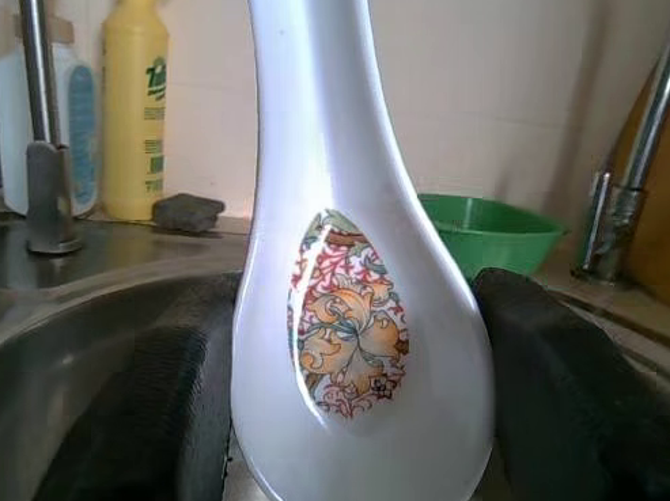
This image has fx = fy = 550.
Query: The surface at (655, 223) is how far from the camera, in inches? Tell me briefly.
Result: The surface at (655, 223) lies at roughly 18.4 in from the camera.
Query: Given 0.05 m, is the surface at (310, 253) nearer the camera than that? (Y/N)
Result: N
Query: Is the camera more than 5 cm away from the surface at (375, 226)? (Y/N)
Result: Y
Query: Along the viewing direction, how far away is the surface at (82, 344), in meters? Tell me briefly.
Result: The z-distance from the camera to the surface at (82, 344) is 0.323 m.
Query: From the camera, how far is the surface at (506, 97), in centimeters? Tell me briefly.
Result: The surface at (506, 97) appears at a camera distance of 51.3 cm.
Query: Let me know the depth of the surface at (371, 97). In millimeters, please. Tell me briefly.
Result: Along the camera's viewing axis, the surface at (371, 97) is 97 mm out.
